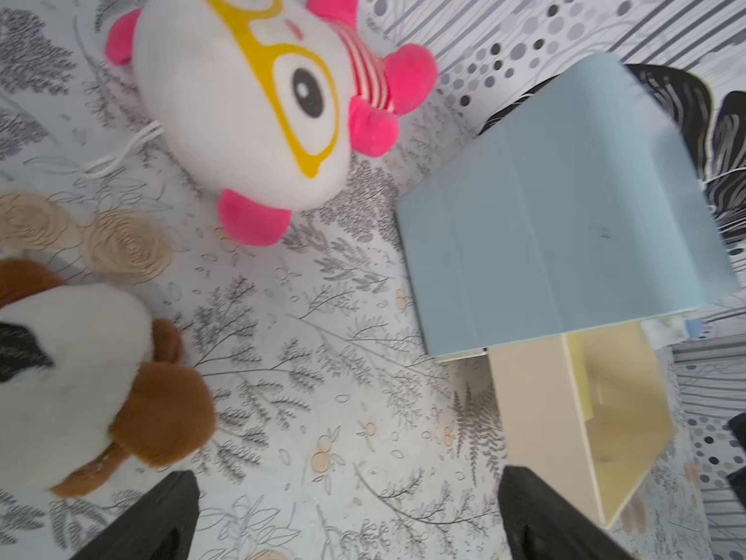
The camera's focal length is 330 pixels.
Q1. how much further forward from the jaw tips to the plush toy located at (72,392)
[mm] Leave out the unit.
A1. 29

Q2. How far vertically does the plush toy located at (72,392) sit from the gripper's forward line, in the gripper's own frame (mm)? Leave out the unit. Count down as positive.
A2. -5

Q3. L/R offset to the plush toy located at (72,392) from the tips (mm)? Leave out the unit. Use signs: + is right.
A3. -98

